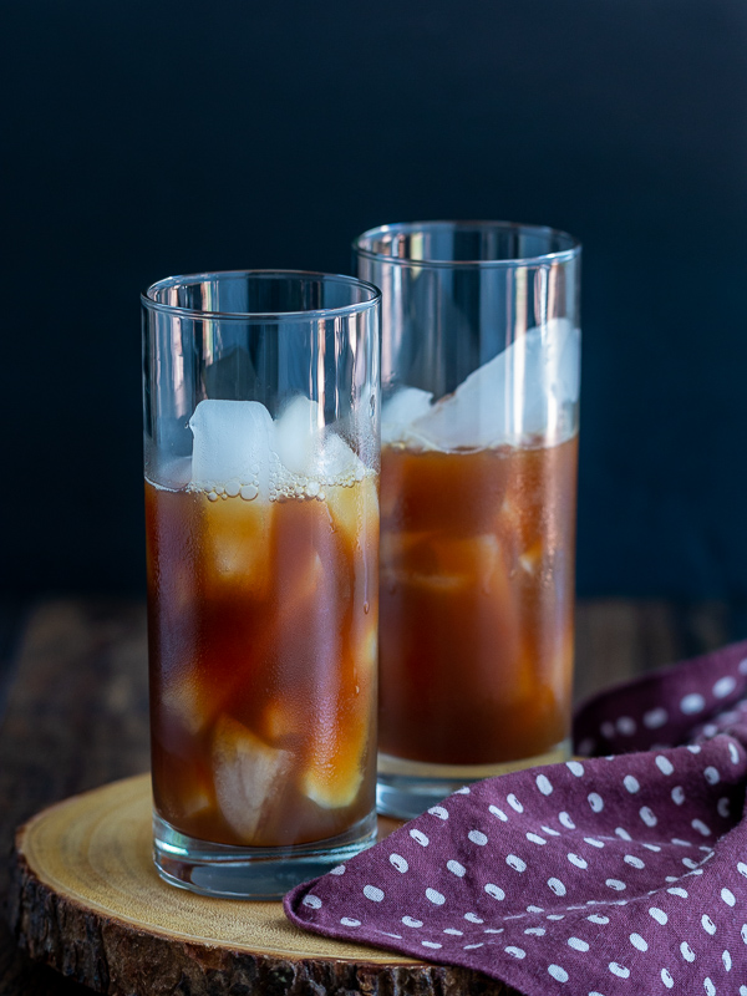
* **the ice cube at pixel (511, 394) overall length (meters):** 0.049
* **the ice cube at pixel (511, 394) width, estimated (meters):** 0.029
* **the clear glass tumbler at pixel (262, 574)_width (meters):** 0.058
